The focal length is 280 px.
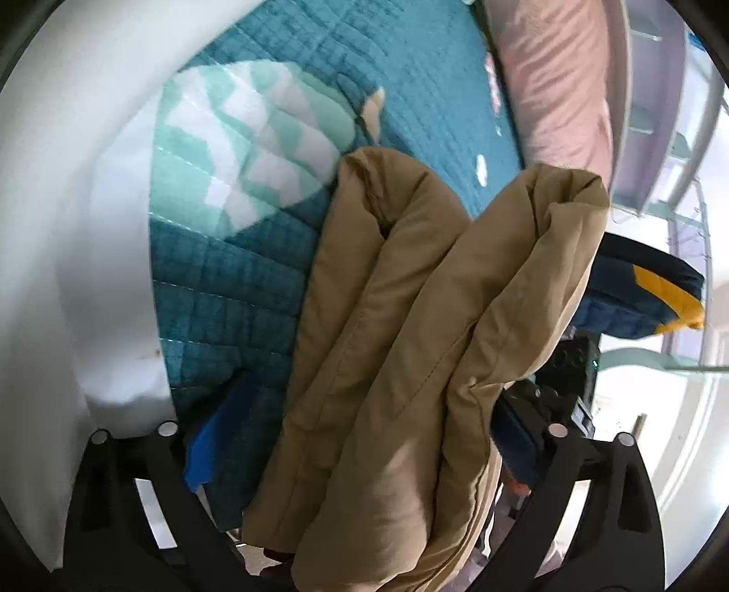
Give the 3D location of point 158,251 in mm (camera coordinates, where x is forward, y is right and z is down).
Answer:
(73, -67, -14)

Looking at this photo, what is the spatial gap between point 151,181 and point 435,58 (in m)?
0.240

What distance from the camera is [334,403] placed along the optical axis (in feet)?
0.333

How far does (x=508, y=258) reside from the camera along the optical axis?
93 millimetres

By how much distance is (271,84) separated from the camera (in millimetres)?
88

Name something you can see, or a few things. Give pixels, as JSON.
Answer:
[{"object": "bulky folded tan fabric garment", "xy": [410, 328]}, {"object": "teal quilted bed cover", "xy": [255, 296]}]

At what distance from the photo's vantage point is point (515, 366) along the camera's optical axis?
8.1cm

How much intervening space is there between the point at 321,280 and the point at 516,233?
0.080 metres

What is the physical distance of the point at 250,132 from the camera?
3.46 inches

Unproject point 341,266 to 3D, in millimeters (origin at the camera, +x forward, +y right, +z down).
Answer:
(115, -10, -11)

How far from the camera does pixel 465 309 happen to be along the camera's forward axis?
92mm

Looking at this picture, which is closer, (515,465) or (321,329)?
(515,465)

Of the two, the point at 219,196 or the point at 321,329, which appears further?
the point at 321,329

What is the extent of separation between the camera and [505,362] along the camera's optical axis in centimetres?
8.2

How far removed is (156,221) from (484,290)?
4.47 inches

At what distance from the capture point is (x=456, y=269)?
96 mm
